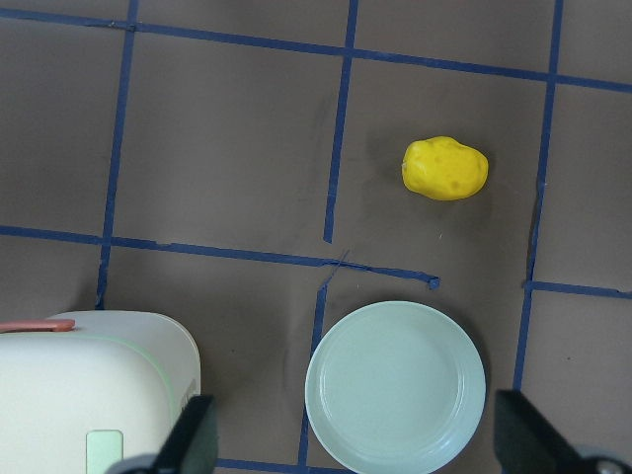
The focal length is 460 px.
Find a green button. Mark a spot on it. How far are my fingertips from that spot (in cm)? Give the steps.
Where the fingertips would meet: pixel (352, 405), depth ≈ 16.0 cm
Green button: pixel (104, 443), depth ≈ 32.8 cm
Ahead = object depth - fingertip depth = 32.8 - 16.0 = 16.8 cm
Right of the fingertips ≈ -16.8 cm
Down from the fingertips ≈ 9.2 cm
Distance = sqrt(ahead^2 + right^2 + down^2) = sqrt(16.8^2 + (-16.8)^2 + 9.2^2) = 25.5 cm
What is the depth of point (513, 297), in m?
0.524
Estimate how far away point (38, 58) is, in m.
0.499
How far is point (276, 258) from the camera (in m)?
0.513
